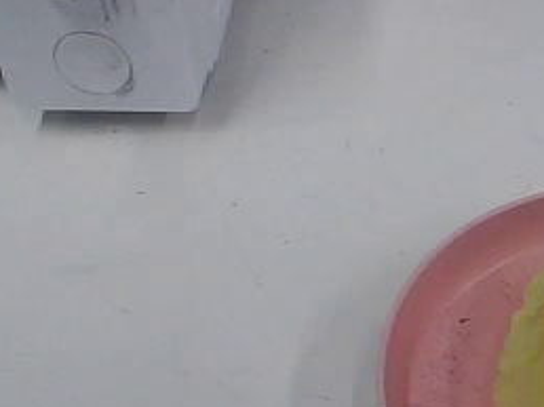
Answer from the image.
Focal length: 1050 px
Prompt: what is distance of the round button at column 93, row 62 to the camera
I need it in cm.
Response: Around 50.4 cm.

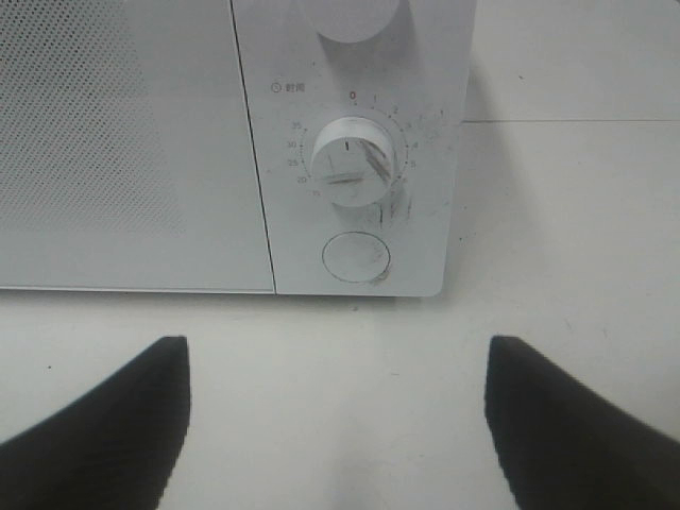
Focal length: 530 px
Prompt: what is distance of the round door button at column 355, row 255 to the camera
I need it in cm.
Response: Around 28.2 cm.

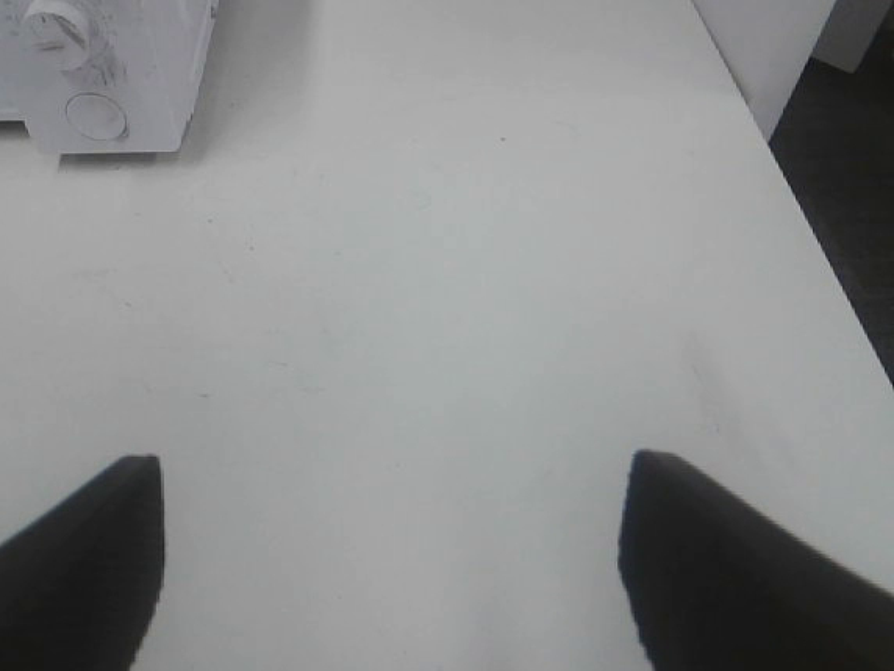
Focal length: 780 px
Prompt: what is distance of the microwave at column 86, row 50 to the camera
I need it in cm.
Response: Around 43.9 cm.

